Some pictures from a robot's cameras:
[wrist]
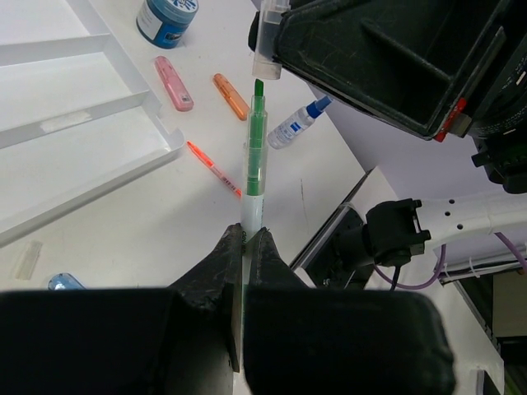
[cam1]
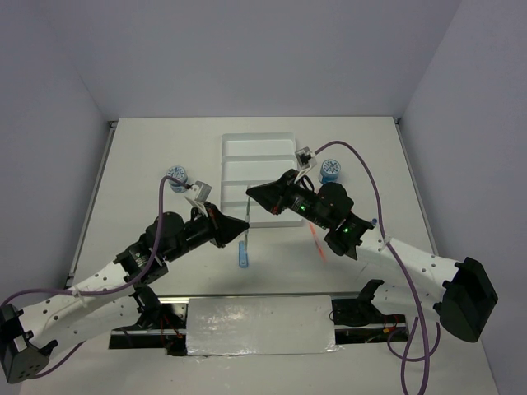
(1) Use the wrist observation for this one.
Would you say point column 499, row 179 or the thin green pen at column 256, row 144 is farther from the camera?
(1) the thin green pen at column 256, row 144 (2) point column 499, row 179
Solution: (2)
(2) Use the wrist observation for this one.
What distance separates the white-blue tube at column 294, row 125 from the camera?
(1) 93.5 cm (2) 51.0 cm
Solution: (2)
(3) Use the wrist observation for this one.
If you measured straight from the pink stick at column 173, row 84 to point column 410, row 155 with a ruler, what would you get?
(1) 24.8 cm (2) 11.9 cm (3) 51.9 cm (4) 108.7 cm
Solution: (3)
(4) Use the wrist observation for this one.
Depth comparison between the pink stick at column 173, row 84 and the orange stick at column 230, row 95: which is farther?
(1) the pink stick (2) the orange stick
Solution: (2)
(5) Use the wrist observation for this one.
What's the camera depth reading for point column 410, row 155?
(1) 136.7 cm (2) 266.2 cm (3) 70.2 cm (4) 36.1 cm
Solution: (3)
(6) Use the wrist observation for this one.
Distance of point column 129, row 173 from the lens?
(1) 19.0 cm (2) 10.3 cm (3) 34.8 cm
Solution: (3)
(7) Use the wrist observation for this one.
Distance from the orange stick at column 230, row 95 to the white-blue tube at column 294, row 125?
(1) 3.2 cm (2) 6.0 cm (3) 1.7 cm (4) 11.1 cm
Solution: (4)
